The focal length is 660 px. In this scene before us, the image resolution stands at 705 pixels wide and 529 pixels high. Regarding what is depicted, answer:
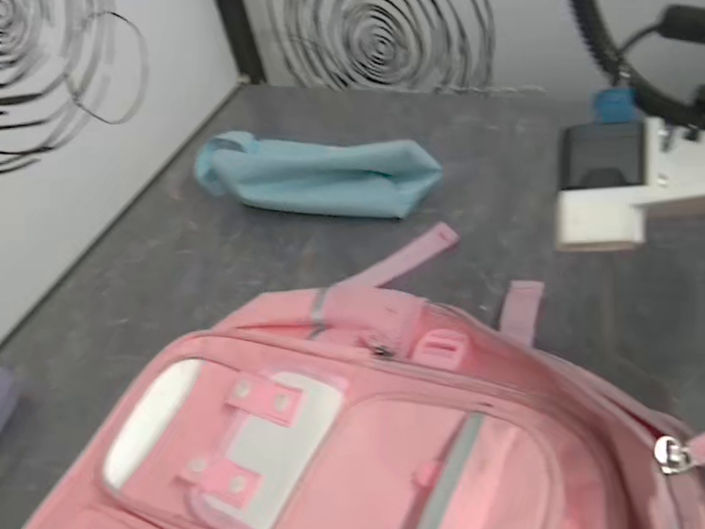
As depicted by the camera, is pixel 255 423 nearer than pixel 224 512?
No

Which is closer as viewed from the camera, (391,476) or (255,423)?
(391,476)

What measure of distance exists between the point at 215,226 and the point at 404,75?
336mm

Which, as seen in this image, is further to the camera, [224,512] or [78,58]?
[78,58]

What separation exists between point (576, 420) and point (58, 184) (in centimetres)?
62.7

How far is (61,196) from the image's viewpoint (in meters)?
0.744

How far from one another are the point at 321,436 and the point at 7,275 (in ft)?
1.605

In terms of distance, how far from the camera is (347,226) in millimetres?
668

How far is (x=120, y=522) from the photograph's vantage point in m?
0.400

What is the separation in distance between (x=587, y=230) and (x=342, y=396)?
0.184 m

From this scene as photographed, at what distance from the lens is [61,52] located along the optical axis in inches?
28.45

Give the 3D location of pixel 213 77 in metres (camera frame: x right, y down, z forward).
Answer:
(-0.202, -0.243, 0.927)

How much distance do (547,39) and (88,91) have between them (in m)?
0.529

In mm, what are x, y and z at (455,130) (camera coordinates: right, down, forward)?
(109, -135, 742)

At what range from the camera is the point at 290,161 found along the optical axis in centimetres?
65.9

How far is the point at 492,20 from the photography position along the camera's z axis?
78.2cm

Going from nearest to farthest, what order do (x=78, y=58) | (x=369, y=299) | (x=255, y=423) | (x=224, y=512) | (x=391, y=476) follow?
(x=391, y=476)
(x=224, y=512)
(x=255, y=423)
(x=369, y=299)
(x=78, y=58)

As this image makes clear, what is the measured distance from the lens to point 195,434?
16.70 inches

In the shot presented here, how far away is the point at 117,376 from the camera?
0.594 m

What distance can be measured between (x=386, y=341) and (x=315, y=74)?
610 millimetres

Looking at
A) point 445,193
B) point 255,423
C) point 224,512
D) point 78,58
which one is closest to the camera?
point 224,512

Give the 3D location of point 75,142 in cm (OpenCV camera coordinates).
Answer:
(-32.8, -13.2, 75.2)

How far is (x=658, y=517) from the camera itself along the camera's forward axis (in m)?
0.272
